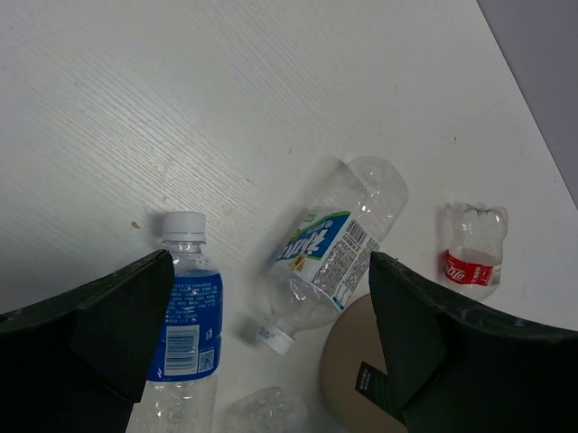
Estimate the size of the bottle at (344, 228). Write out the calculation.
Real size ≈ 19.0 cm
Endpoints: (270, 347), (387, 161)
Size in pixels = √((387 − 270)² + (347 − 161)²) = 220 px
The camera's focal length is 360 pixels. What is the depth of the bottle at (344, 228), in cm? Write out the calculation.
Depth = focal length × real size ÷ size in pixels = 360 × 19.0 ÷ 220 = 31.1 cm
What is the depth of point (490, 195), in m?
0.519
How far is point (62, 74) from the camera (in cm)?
23.9
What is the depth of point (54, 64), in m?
0.236
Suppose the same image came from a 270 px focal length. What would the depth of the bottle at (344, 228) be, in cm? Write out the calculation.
Depth = focal length × real size ÷ size in pixels = 270 × 19.0 ÷ 220 = 23.3 cm
